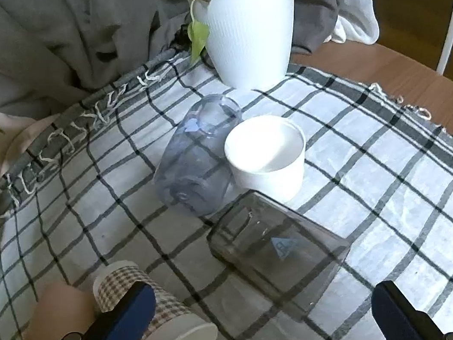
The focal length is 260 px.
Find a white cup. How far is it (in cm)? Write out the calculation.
Pixel: (264, 149)
Edges: (227, 138), (303, 168)
Size in pixels = √((303 - 227)² + (168 - 138)²) = 82 px
Actual size ≈ 7.0 cm
Distance = focal length · actual size / size in pixels = 260 · 7.0 / 82 = 22.2 cm
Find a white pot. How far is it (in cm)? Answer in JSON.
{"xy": [250, 25], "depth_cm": 25.5}
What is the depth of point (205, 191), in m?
0.231
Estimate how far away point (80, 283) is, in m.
0.229
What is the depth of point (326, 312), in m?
0.196
